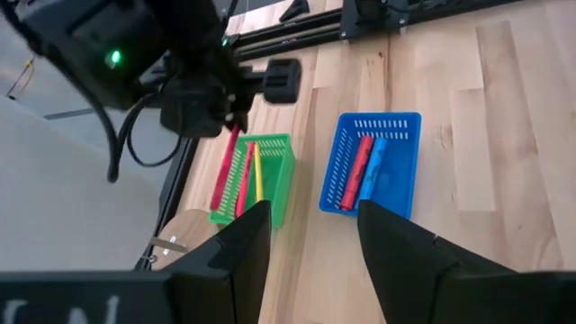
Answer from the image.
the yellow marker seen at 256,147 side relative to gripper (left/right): left
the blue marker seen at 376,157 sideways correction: 12 cm to the right
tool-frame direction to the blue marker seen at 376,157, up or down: down
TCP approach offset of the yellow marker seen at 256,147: 38 cm
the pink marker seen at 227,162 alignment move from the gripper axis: 12 cm to the left / 11 cm down
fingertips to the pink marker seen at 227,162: 40 cm
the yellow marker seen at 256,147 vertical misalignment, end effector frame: 9 cm down
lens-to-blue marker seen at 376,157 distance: 43 cm
